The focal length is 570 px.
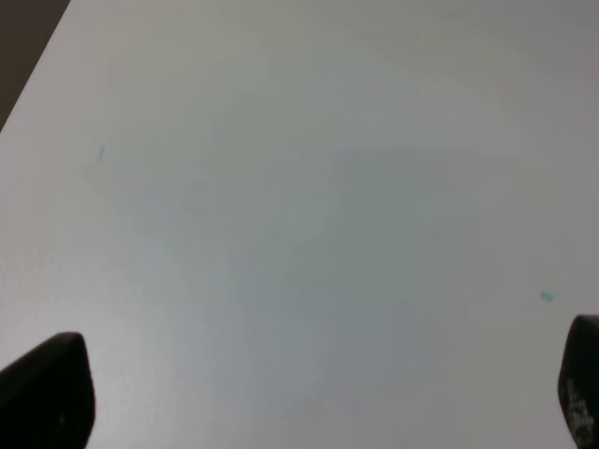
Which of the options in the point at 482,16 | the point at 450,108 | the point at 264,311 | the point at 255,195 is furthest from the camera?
the point at 482,16

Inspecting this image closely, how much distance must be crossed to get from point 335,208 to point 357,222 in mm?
19

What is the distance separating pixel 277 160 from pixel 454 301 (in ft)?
0.546

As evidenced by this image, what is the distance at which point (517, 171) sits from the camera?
45.8 cm

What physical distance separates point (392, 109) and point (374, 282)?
165 mm

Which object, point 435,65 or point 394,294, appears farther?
point 435,65

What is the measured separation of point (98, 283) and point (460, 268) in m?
0.246

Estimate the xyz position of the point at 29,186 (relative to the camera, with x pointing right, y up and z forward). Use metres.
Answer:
(-0.188, 0.024, 0.403)

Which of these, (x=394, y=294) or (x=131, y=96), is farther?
(x=131, y=96)

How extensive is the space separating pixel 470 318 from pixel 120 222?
24.8 cm

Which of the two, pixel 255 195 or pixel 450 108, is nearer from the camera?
pixel 255 195

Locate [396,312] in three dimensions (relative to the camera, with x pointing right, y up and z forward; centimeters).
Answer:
(6.6, -6.1, 38.1)

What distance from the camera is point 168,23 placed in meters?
0.506

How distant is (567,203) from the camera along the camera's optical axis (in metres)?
0.445

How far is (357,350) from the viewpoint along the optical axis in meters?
0.364

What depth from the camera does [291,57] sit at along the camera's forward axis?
1.642 feet

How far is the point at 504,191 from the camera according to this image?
0.446 m

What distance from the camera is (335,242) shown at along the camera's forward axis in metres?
0.405

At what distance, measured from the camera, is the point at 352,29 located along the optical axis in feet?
1.737

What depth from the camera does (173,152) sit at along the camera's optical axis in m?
0.431

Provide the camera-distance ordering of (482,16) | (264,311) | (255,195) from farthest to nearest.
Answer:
(482,16) > (255,195) > (264,311)

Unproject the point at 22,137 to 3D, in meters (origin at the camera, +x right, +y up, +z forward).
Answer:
(-0.203, 0.062, 0.425)
